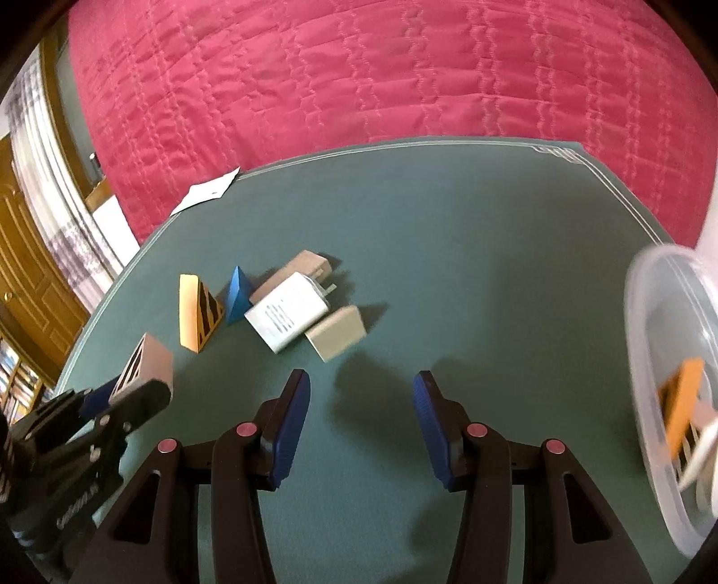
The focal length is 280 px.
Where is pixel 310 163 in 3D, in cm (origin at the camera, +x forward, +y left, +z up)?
(39.6, 7.9, 22.4)

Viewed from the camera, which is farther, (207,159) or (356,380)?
(207,159)

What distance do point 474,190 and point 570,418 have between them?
0.745 ft

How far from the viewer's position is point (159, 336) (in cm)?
20.9

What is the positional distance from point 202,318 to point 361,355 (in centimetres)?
12.3

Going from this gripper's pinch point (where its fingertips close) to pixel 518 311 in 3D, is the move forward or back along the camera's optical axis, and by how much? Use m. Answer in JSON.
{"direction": "forward", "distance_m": 0.019}

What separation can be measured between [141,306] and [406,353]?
0.31m

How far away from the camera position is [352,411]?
13.3 cm

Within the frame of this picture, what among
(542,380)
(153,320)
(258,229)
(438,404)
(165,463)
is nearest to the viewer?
(165,463)

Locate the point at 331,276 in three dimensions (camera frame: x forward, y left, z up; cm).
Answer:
(20.5, 2.1, 2.1)

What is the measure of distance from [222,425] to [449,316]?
5.95 inches

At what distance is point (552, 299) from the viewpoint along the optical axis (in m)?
0.15

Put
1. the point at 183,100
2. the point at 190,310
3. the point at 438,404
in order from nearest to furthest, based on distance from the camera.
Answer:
the point at 438,404, the point at 190,310, the point at 183,100

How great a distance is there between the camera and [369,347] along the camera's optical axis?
15.7 centimetres

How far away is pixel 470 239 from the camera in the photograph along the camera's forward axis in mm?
200

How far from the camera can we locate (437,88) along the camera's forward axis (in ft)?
1.06

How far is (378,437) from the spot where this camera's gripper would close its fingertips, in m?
0.03

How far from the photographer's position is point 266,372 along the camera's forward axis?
160mm

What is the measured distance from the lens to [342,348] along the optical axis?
0.516 ft

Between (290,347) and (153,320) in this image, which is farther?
(153,320)

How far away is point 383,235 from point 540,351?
0.492ft

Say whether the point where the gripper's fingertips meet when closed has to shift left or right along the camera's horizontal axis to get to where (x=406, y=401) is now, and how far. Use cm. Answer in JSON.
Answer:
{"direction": "right", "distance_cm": 2.2}

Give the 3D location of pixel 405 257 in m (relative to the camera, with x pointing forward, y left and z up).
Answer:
(0.201, -0.034, 0.035)

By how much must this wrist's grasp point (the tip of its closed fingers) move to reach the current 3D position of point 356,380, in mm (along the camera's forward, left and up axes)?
(16, 3, -4)

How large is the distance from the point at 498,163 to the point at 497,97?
15.5 cm

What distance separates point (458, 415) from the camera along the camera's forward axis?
0.08m

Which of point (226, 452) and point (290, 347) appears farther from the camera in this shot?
point (290, 347)
